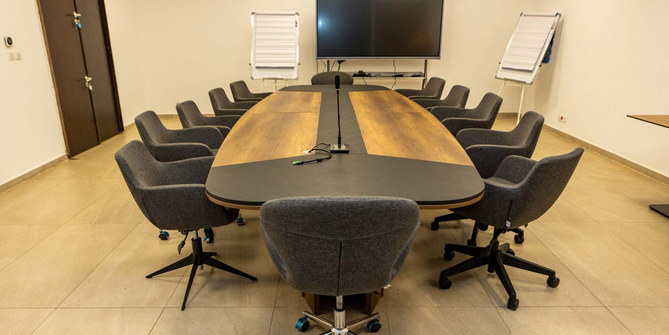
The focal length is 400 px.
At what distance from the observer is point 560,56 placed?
239 inches

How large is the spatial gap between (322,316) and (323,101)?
244cm

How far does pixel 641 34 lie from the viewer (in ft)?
14.5

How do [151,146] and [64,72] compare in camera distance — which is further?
[64,72]

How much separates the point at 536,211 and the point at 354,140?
1122 mm

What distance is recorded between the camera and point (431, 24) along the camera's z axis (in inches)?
255

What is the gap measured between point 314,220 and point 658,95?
4.51 m

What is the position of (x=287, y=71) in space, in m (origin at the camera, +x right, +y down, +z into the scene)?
(-0.74, -1.51, 6.37)

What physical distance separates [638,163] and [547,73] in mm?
2467

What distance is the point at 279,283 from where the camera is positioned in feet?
8.02

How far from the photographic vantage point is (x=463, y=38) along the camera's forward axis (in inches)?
271

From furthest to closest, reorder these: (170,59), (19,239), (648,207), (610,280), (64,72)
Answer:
(170,59) > (64,72) > (648,207) > (19,239) > (610,280)

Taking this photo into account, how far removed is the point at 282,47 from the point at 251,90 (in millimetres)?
1131

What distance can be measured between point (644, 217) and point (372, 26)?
4.57m

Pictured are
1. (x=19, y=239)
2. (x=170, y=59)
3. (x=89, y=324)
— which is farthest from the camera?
(x=170, y=59)

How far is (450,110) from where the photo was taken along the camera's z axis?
13.6ft

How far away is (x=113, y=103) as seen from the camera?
6.00m

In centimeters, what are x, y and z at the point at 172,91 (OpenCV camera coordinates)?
(-283, -133, 706)

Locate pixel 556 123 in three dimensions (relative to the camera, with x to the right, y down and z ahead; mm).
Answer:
(3388, -678, 6141)

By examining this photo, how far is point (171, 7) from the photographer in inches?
263

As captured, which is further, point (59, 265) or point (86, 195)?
point (86, 195)

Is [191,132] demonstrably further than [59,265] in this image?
Yes

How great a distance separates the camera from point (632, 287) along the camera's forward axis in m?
2.40
